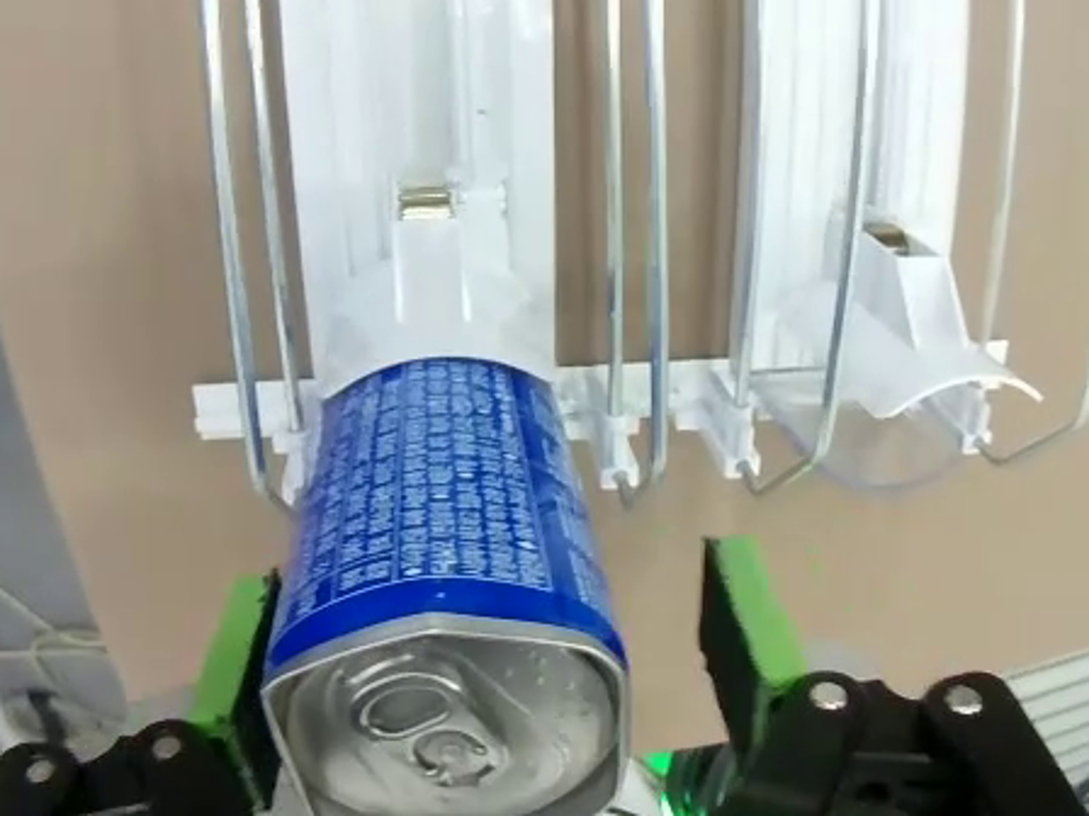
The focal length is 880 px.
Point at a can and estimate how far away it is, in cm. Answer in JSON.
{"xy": [443, 671], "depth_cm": 10.2}
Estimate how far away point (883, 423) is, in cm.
25.9
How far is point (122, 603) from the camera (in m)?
0.270
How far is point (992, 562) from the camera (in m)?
0.286
